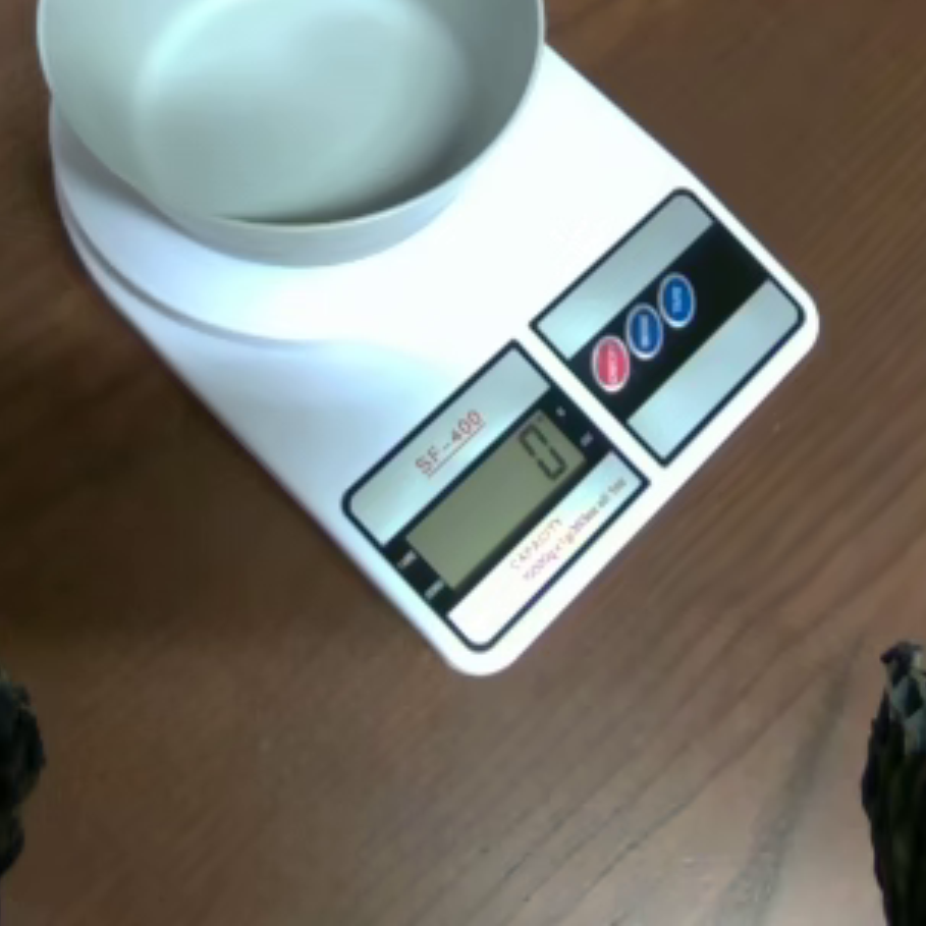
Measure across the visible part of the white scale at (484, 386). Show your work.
True size ~ 15.1 cm
Opposite edges: (237, 435), (588, 85)
Apparent size = sqrt((588 - 237)**2 + (435 - 85)**2) = 496 px
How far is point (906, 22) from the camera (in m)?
0.355
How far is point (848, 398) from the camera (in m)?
0.305
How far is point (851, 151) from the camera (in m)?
0.335
